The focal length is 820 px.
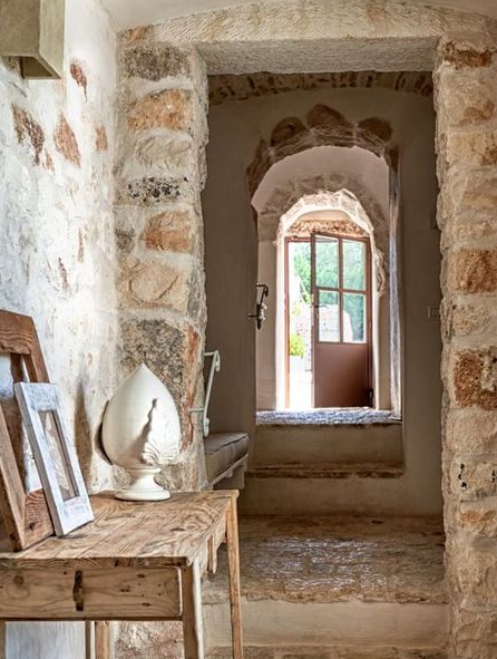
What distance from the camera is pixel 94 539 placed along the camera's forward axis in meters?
1.49

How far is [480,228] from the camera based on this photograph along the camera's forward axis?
2.52m

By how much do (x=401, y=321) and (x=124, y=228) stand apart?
83.4 inches

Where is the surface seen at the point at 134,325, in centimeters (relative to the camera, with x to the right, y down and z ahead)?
(-35, -1, 260)

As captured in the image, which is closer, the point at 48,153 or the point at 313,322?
the point at 48,153

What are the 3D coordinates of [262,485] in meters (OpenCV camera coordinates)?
(0.07, 0.82, 4.30)

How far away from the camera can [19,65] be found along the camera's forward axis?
185 cm

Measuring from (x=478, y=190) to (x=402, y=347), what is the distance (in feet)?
6.17

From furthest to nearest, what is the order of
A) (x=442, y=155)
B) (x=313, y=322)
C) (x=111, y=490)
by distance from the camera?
(x=313, y=322), (x=442, y=155), (x=111, y=490)

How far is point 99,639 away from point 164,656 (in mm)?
365

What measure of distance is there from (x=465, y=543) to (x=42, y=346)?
1.38 metres

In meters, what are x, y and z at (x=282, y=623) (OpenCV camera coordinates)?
(0.11, 0.99, 2.69)

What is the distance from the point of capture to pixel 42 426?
159cm

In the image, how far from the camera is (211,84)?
4.19m

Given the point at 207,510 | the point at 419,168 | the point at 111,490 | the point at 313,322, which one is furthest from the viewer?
the point at 313,322

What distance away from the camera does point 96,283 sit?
2.41m

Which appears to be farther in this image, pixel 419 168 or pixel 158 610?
pixel 419 168

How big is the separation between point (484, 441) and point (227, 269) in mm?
2400

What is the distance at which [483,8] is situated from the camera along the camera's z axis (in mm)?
2551

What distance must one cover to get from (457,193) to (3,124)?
137cm

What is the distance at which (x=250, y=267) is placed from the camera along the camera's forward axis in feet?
15.8

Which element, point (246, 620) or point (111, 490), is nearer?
point (111, 490)

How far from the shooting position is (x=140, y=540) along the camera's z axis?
4.83 feet
